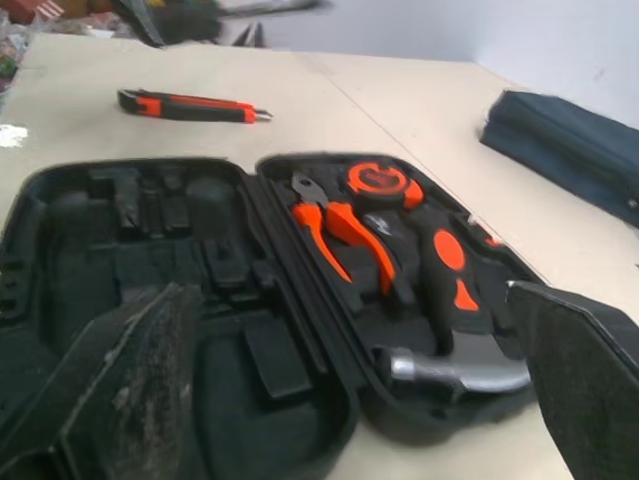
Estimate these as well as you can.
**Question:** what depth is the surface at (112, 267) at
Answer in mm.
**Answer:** 247

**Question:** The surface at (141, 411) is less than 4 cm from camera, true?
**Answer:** no

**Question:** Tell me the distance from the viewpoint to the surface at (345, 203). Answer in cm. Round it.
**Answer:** 32

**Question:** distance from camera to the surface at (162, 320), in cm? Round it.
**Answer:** 8

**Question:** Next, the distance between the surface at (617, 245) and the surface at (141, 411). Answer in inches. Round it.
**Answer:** 17

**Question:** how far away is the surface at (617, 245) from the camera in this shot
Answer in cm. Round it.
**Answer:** 38

